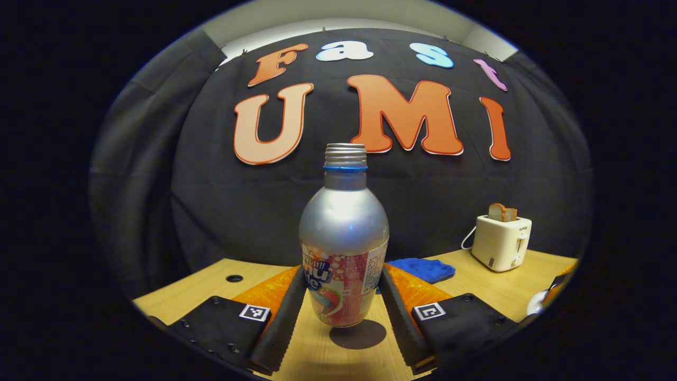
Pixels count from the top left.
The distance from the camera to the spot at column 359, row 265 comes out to 9.3 centimetres.
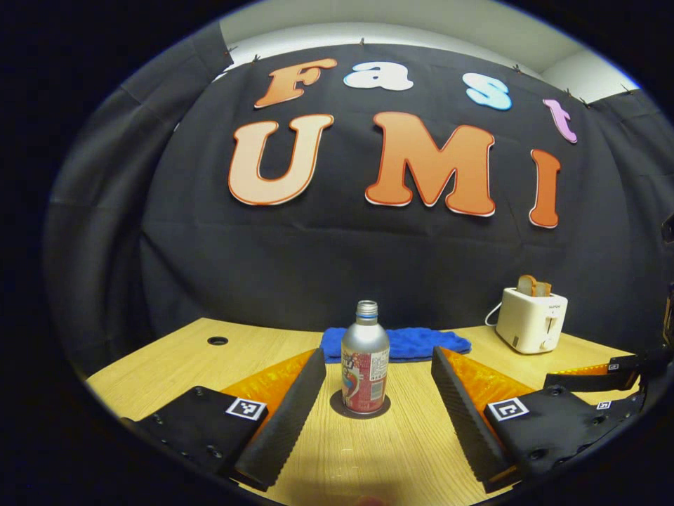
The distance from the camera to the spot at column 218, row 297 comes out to 56.0 centimetres.
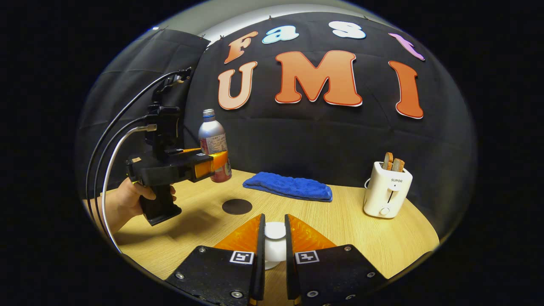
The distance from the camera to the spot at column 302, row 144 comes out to 58.9 centimetres.
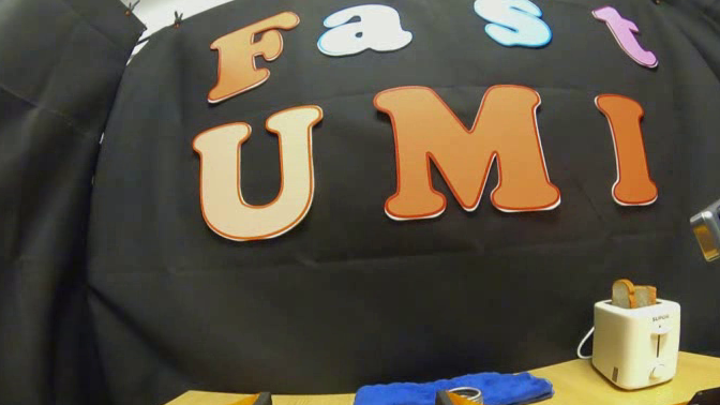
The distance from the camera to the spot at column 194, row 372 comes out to 57.6 centimetres.
